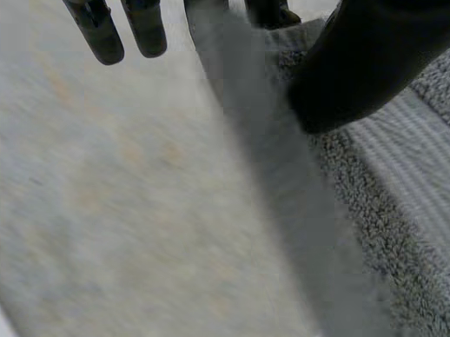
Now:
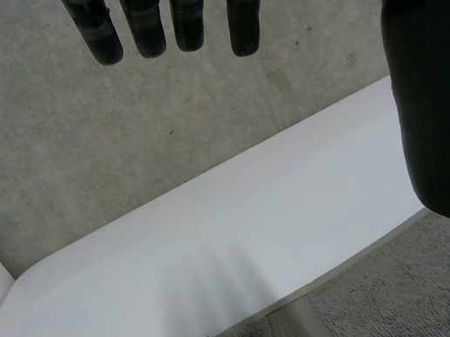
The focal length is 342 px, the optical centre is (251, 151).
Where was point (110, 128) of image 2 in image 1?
[221, 298]
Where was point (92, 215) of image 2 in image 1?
out of view
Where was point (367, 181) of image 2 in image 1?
out of view
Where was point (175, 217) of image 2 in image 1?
out of view
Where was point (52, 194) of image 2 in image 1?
out of view
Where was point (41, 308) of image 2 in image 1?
out of view
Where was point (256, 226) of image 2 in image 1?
out of view
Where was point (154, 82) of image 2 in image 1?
[260, 241]
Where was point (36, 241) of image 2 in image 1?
out of view
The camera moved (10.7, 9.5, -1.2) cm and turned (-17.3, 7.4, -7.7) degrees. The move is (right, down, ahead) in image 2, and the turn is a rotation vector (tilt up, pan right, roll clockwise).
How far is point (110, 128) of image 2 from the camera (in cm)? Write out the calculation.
Match in image 1: (221, 298)
Lens distortion: small
Corrected for the turn = (221, 298) rotated by (17.3, -7.4, 7.7) degrees = (168, 181)
Shift in x = 168 - 110 = 58 px
Pixels from centre = 168 - 251 = -83 px
Depth = (focal length * move right - pixels from centre * move ahead) / shift = (342 * 10.7 - (-83) * (-1.2)) / 58 = (3659.4 - 99.6) / 58 = 3559.8 / 58 = 61.4 cm
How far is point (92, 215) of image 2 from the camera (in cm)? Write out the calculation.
Match in image 1: out of view, so can't triangulate
Depth by eye ~ 62.6 cm
